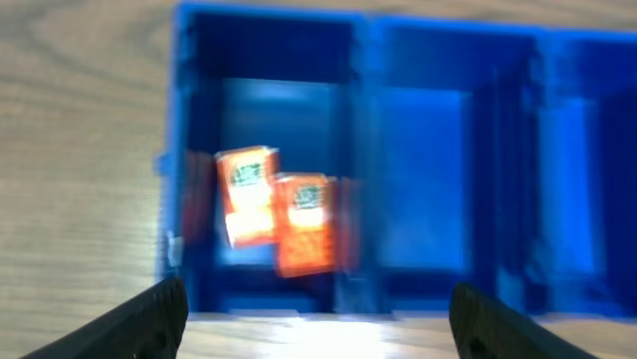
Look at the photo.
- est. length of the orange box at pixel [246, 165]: 0.062 m
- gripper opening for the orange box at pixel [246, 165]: 0.032 m
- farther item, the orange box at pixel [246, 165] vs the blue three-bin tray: The blue three-bin tray
